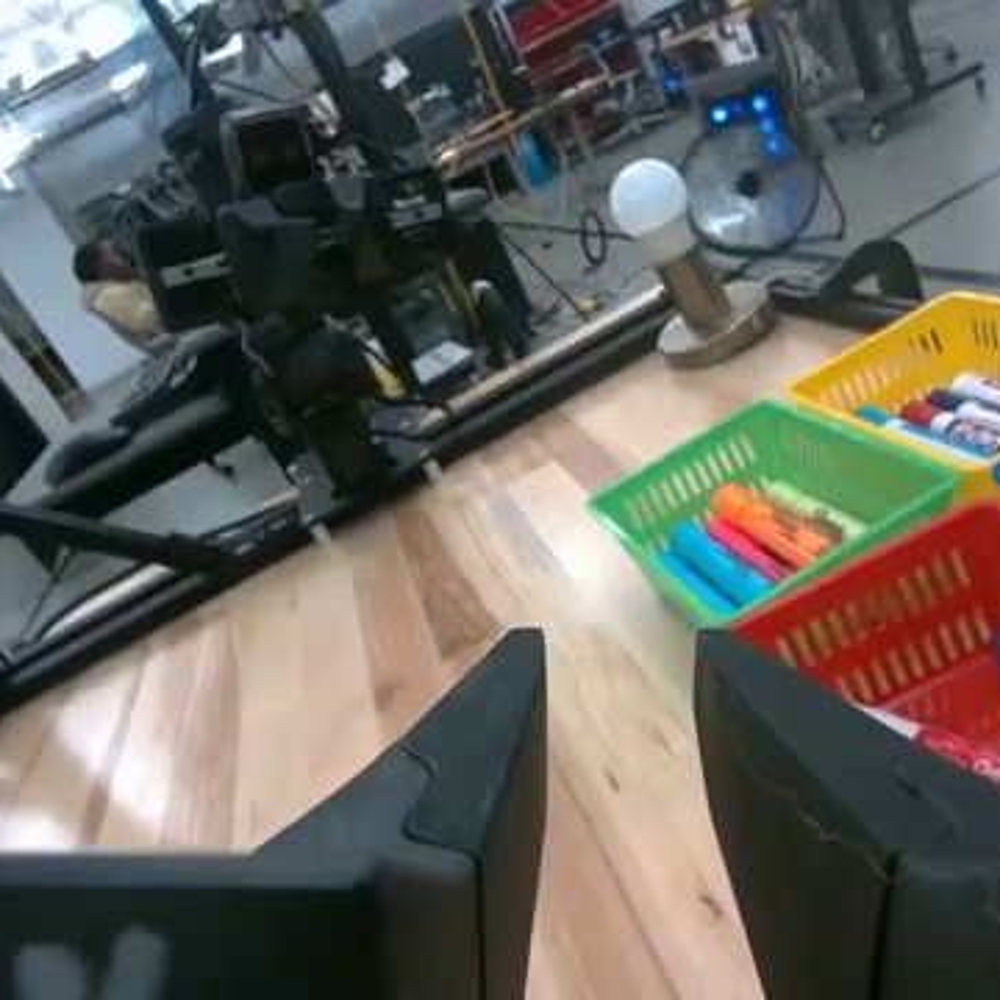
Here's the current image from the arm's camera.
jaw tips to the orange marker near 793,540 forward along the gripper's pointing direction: 26.8 centimeters
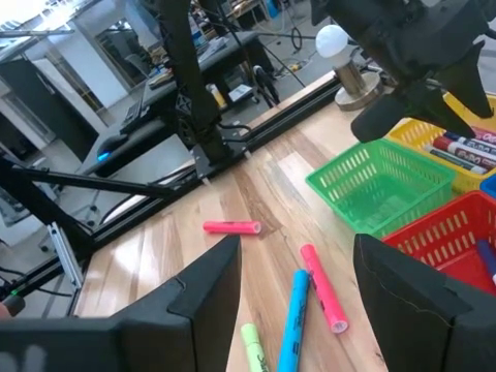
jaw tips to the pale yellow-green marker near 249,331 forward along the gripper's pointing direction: 18.3 centimeters
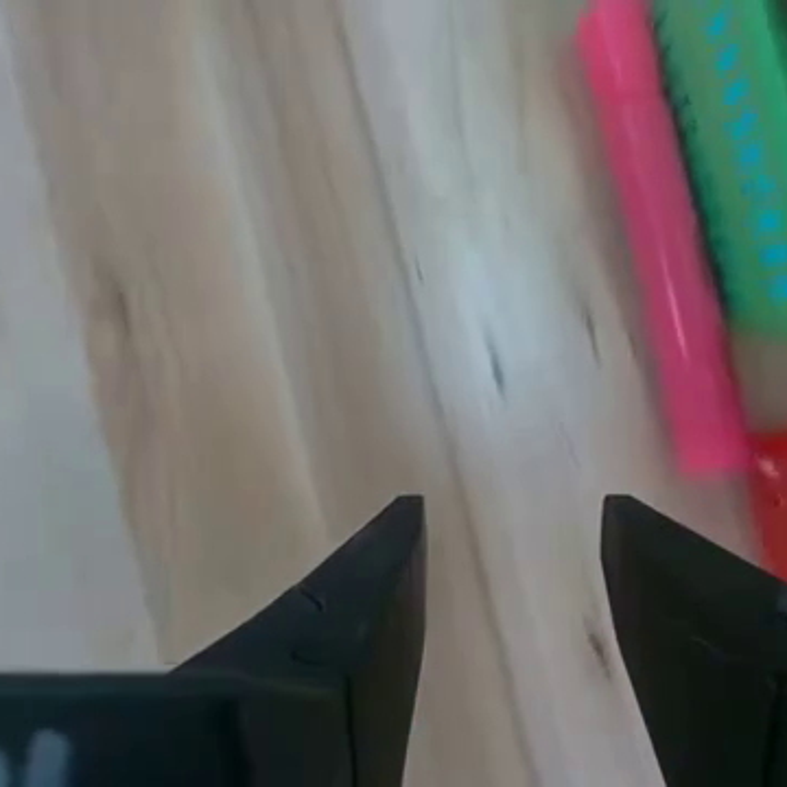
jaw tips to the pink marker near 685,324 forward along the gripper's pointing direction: 7.0 centimeters
